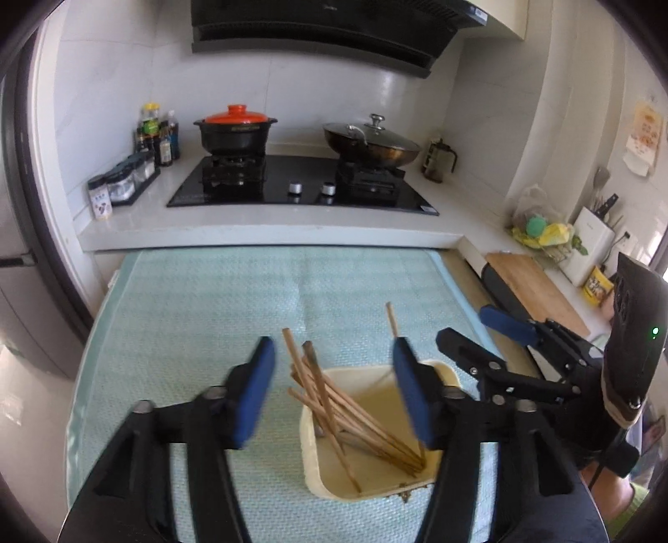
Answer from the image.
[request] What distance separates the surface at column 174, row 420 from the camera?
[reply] Its depth is about 0.070 metres.
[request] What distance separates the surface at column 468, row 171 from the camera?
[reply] Its depth is about 0.853 metres.
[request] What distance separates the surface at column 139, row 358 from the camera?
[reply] Its depth is about 0.303 metres.
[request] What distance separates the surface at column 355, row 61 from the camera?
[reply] Its depth is about 0.728 metres.
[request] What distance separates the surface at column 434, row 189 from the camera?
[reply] Its depth is about 0.899 metres.
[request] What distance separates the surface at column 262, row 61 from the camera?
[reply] Its depth is about 0.668 metres.
